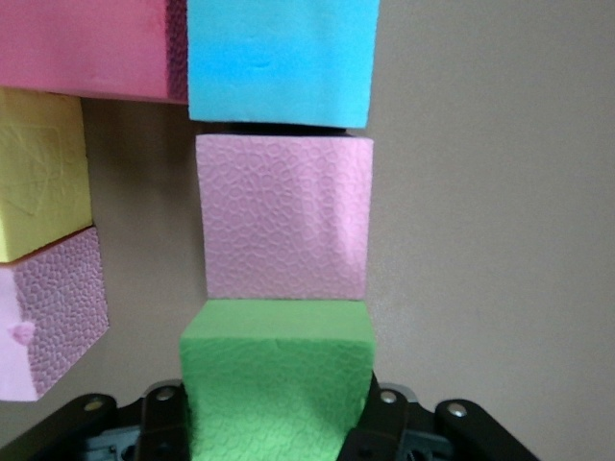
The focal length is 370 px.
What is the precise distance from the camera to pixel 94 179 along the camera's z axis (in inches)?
7.31

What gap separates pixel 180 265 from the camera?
200 mm

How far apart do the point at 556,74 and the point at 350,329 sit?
0.537 ft

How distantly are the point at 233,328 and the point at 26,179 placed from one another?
103 millimetres

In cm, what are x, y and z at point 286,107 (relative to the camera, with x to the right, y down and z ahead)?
(-0.8, -4.3, 12.5)

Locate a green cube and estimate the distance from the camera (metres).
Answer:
[277, 379], 0.112 metres

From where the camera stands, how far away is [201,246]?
19.8 centimetres

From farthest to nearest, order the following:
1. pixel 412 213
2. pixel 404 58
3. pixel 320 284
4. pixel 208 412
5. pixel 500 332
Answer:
pixel 500 332, pixel 412 213, pixel 404 58, pixel 320 284, pixel 208 412

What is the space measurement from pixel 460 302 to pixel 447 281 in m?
0.016

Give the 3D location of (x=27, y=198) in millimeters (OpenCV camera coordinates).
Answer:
(-110, -14, 143)

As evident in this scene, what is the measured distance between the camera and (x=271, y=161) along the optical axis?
0.126 metres

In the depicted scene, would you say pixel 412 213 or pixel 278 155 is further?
pixel 412 213

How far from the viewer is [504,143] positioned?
0.187 m

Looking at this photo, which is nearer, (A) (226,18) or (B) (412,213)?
(A) (226,18)

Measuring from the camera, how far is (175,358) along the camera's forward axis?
0.216 meters

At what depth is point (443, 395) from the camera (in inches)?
9.00

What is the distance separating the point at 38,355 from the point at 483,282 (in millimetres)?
218

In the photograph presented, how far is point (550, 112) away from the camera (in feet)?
0.601
